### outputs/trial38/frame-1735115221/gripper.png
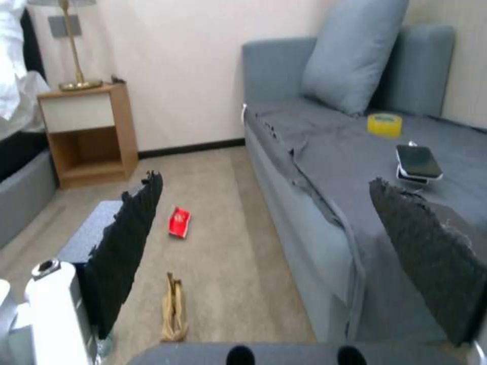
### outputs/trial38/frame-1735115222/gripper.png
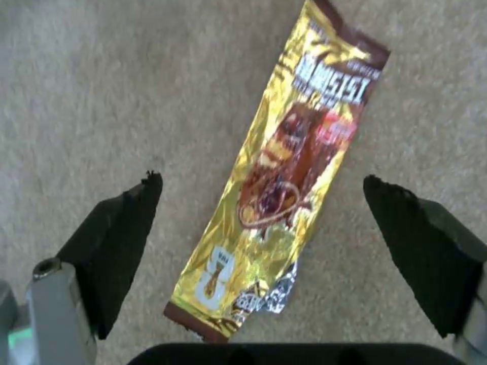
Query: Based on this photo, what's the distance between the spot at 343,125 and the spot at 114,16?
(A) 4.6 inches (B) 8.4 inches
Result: B
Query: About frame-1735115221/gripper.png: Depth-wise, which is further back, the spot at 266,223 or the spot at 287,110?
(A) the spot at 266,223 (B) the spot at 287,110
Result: B
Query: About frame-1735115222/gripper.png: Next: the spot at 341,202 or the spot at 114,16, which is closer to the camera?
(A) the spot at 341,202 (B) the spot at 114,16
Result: A
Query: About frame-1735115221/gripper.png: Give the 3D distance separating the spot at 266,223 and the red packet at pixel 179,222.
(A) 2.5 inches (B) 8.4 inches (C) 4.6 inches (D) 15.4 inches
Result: D
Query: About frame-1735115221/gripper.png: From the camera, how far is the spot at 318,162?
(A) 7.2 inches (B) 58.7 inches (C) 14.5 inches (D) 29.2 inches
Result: D
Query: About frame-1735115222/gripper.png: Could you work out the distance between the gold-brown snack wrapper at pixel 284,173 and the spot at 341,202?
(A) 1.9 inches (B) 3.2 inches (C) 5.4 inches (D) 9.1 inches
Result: A
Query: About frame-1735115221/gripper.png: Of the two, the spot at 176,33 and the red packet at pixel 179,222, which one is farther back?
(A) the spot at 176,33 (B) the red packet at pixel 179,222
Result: A
